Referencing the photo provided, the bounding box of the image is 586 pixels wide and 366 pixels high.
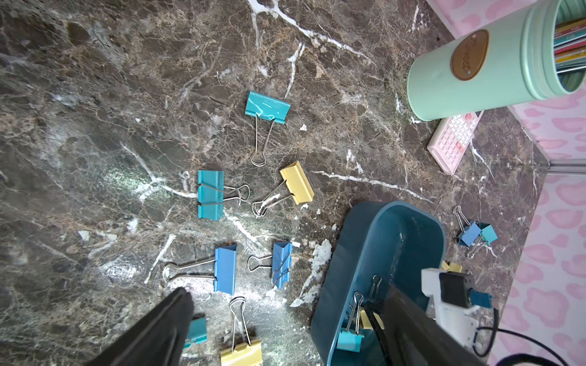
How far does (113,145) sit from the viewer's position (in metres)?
0.20

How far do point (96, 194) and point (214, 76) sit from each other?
164 mm

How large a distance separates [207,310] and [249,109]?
0.766 feet

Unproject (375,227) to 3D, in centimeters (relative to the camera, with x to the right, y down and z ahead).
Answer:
(15.0, 7.1, 34.2)

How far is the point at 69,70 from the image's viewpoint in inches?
7.28

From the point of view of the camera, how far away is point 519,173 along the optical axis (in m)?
0.52

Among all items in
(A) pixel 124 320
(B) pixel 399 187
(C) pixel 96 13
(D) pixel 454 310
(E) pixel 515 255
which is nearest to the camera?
(C) pixel 96 13

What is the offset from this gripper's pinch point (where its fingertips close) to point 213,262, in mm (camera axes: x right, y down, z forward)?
(-88, 40, 153)

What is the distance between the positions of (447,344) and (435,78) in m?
0.35

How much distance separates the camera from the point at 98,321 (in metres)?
0.21

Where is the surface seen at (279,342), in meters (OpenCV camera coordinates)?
(-0.009, 0.215, 0.294)

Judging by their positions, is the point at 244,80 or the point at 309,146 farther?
the point at 309,146

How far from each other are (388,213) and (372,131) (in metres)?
0.13

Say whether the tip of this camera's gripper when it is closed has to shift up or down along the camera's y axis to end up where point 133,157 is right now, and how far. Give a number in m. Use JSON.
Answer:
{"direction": "up", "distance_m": 0.074}

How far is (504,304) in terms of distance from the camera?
0.55 metres

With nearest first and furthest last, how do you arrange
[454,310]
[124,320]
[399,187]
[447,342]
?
[447,342]
[124,320]
[454,310]
[399,187]

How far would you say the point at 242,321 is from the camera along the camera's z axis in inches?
10.61

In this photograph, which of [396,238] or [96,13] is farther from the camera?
[396,238]

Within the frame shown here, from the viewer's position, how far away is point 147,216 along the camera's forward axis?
218 millimetres

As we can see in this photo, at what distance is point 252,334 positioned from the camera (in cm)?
27.7

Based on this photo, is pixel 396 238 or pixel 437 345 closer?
pixel 437 345

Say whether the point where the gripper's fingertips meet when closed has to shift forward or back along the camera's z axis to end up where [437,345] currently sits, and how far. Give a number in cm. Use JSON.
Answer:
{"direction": "back", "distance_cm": 3.0}

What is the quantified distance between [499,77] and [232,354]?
0.45 meters

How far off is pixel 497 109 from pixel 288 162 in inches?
20.39

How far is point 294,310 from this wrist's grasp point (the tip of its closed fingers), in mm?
239

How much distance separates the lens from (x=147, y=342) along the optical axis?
0.06 metres

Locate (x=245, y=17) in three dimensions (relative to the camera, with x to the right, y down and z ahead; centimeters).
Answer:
(-4.7, -18.0, 23.9)
